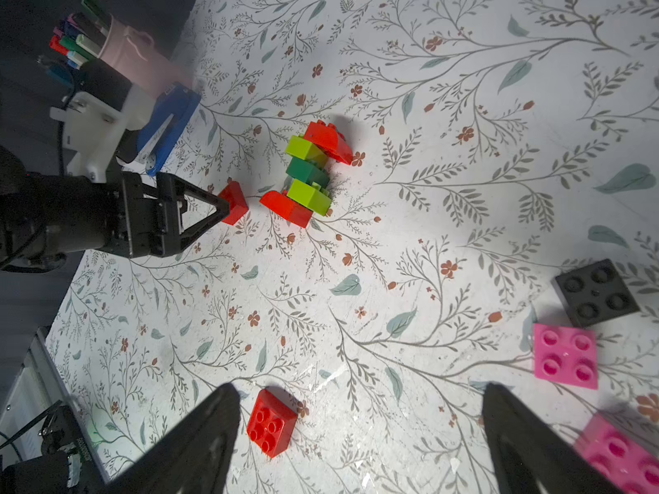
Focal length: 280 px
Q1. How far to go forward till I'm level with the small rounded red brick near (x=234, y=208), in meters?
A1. Around 0.260 meters.

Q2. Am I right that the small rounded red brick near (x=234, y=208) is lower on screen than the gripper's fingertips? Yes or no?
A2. No.

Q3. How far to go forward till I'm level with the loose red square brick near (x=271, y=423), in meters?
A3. Around 0.090 meters.

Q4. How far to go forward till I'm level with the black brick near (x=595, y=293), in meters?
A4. Around 0.079 meters.

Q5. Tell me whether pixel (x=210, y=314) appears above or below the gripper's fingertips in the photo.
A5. Above.

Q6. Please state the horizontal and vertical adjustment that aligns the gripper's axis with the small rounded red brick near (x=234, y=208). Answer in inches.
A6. Left 6.4 inches / down 1.1 inches.

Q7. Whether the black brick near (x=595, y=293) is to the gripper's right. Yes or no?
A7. Yes.

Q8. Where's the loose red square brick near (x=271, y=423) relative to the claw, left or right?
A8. Left.

